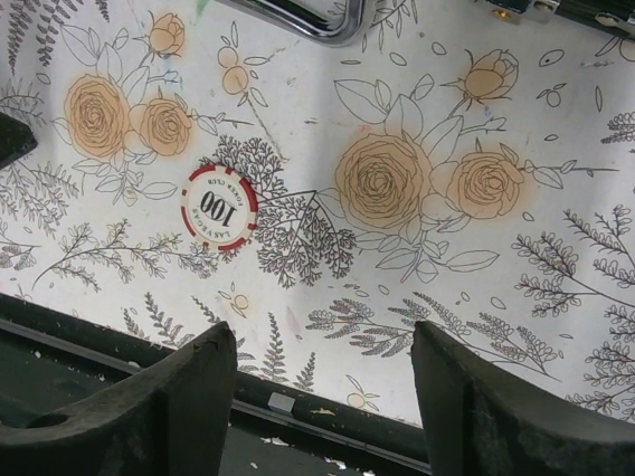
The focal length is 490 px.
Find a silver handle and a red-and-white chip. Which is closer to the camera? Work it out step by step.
Silver handle: pixel (306, 30), depth ≈ 18.7 cm
Red-and-white chip: pixel (218, 201), depth ≈ 22.5 cm
Comparison: 18.7 < 22.5
Answer: silver handle
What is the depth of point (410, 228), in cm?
20.2
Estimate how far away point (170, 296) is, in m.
0.25
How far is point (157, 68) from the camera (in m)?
0.22
